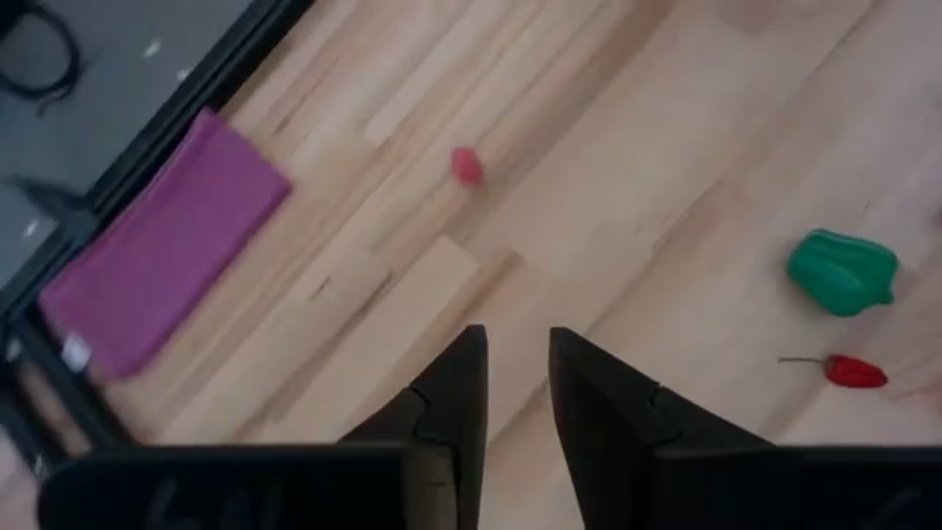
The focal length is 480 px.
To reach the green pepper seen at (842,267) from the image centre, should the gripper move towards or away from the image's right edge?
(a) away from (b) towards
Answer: b
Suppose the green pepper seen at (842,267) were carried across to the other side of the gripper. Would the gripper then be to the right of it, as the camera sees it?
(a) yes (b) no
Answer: a
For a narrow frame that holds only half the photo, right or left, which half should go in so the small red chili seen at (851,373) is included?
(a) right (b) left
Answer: a
